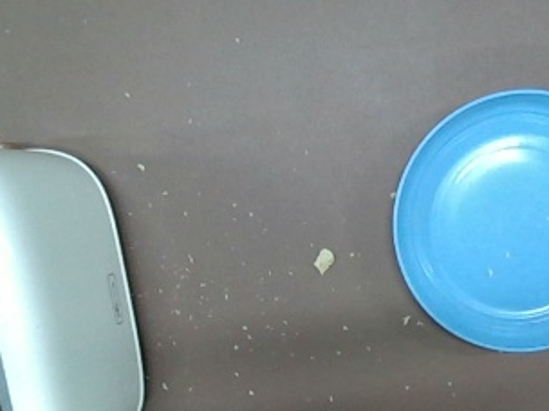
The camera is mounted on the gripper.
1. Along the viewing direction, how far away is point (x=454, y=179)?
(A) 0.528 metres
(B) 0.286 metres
(A)
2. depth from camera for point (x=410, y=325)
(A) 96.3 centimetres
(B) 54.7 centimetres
(B)
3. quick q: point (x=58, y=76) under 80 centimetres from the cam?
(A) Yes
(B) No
(A)
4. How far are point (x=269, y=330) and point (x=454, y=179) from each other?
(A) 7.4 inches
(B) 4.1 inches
(A)
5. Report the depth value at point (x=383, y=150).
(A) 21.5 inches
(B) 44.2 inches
(A)
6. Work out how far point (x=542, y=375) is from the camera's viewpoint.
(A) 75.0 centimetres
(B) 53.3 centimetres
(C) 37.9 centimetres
(B)
